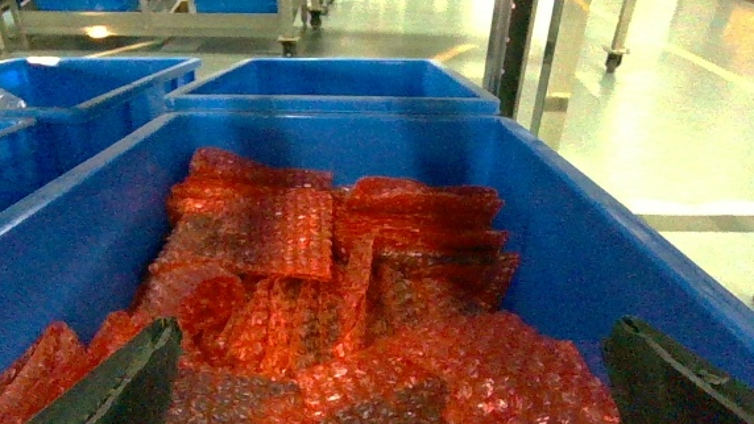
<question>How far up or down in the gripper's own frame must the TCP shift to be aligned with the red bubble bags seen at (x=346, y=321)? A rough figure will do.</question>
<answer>6 inches down</answer>
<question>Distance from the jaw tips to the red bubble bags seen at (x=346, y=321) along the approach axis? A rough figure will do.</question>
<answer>around 7 inches</answer>
